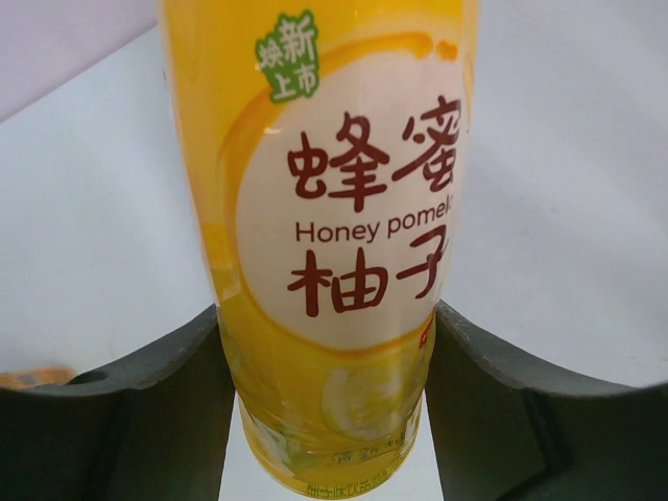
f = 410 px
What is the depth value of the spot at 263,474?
15.1 inches
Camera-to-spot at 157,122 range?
20.2 inches
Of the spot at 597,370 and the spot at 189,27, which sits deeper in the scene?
The spot at 597,370
